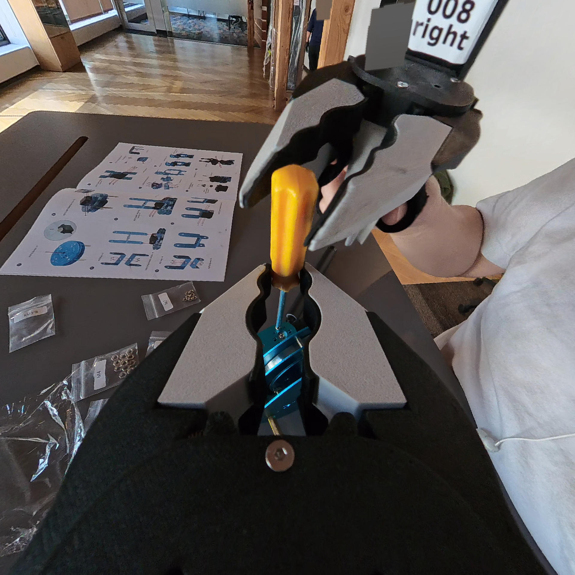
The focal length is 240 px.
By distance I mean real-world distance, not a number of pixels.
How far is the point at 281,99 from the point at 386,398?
5089mm

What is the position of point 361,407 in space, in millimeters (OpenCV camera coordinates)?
(19, 31, 63)

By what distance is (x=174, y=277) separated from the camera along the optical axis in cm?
33.6

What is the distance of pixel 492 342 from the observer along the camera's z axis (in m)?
0.26

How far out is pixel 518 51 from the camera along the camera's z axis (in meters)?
1.86

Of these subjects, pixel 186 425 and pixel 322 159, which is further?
pixel 322 159

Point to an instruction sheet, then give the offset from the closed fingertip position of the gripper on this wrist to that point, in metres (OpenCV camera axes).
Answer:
(134,214), offset (-0.250, -0.105, 0.241)

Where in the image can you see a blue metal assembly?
[281,358]

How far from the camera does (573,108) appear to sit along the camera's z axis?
159.6 cm

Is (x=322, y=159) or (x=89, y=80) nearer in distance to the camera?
(x=322, y=159)

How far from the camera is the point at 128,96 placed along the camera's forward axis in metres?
3.86

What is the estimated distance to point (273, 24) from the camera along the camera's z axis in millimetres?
4157

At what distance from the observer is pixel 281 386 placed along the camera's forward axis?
0.20 meters

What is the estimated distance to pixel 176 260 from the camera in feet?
1.16

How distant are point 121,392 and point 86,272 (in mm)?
348

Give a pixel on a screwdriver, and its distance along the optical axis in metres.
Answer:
(291,223), 0.091 metres

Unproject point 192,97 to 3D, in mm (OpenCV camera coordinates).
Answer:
(-1639, -3287, 4173)

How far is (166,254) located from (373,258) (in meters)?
0.33

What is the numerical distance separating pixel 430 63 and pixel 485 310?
258mm

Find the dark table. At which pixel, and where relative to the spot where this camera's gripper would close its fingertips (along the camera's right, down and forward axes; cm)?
[93,305], offset (-23.8, 3.7, 14.3)

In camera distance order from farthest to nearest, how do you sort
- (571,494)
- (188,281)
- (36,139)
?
(36,139) > (188,281) > (571,494)
